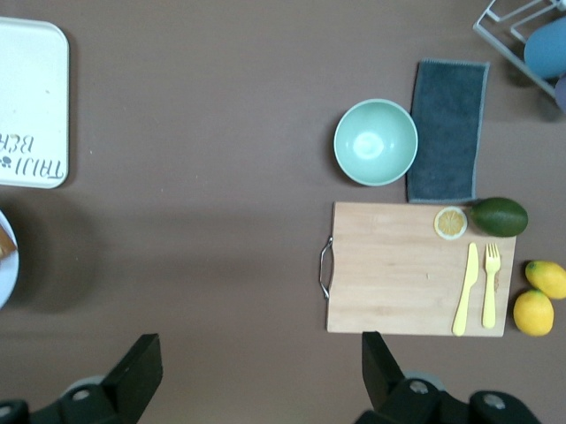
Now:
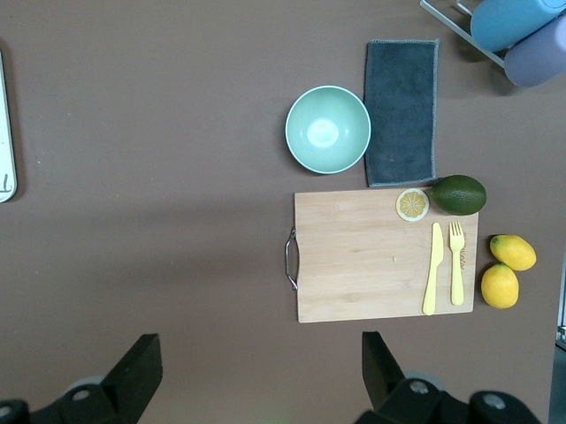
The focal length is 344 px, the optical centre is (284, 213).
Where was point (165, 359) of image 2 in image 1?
[191, 357]
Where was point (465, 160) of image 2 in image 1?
[506, 183]
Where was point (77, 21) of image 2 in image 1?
[142, 22]
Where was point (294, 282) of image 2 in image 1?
[327, 290]
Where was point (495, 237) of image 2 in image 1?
[532, 262]
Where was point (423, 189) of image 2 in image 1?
[462, 208]
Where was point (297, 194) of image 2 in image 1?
[337, 203]
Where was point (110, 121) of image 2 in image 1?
[162, 118]
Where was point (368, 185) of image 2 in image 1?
[407, 200]
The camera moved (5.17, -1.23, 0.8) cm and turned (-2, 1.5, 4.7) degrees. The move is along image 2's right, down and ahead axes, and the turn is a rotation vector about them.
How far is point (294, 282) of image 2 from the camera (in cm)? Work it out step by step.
Match in image 1: (327, 290)
Lens distortion: small
Without the rotation = (327, 290) rotated by (2, -1.5, -4.7) degrees = (323, 274)
Shift in x = 323 - 294 = 29 px
Pixels from centre = 323 - 284 = 39 px
Depth = (focal length * move right - pixels from centre * move ahead) / shift = (344 * 5.17 - 39 * 0.8) / 29 = (1778.48 - 31.2) / 29 = 1747.28 / 29 = 60.3 cm
